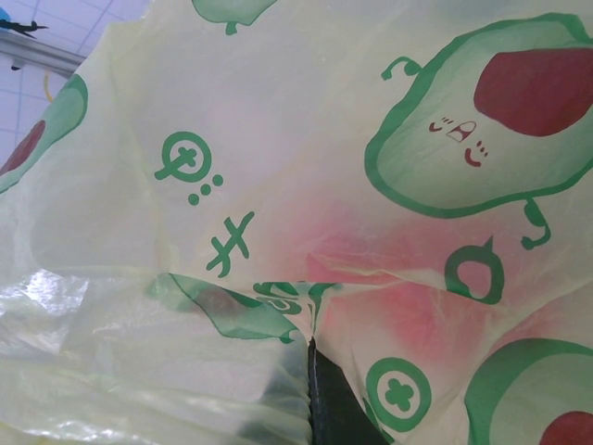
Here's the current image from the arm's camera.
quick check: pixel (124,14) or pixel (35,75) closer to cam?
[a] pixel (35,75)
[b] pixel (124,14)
b
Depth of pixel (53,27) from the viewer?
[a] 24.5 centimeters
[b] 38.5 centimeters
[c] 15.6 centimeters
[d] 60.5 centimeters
d
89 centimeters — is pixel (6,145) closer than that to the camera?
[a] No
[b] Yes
b
